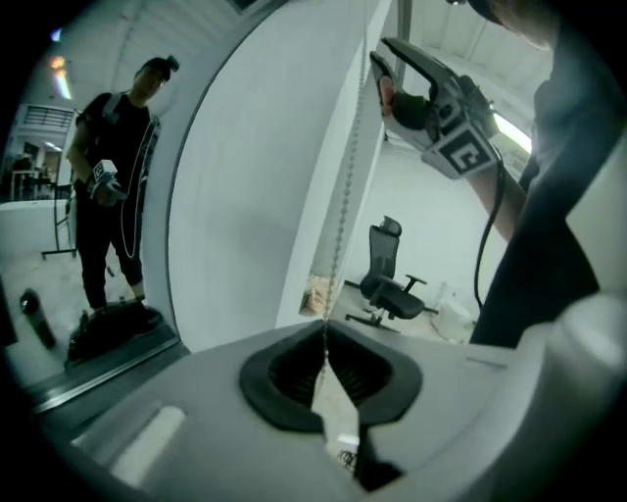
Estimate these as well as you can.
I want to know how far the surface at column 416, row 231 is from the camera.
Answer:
209.9 cm
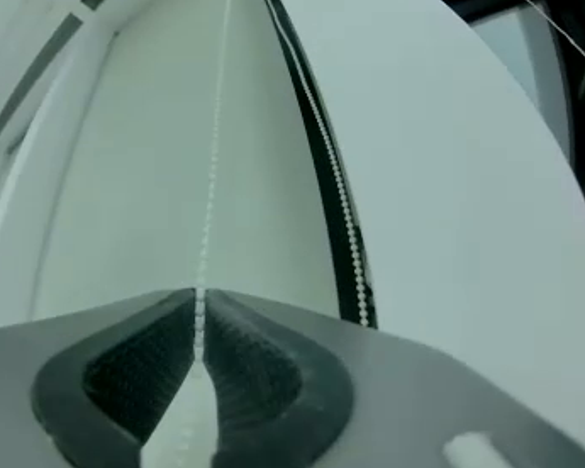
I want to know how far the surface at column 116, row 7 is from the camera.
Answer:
60.4 cm
